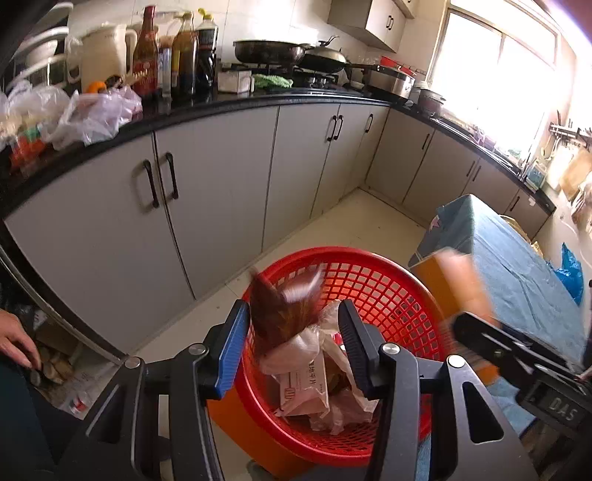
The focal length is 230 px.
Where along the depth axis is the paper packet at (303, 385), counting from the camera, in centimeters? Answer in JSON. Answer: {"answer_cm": 18.3}
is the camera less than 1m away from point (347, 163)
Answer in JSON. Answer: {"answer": false}
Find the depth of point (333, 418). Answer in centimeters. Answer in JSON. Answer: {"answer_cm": 18.9}
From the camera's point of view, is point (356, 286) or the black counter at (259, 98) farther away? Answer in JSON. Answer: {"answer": "black counter at (259, 98)"}
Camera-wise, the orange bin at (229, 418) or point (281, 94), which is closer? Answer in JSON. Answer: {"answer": "orange bin at (229, 418)"}
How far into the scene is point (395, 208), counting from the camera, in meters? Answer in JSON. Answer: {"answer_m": 1.676}
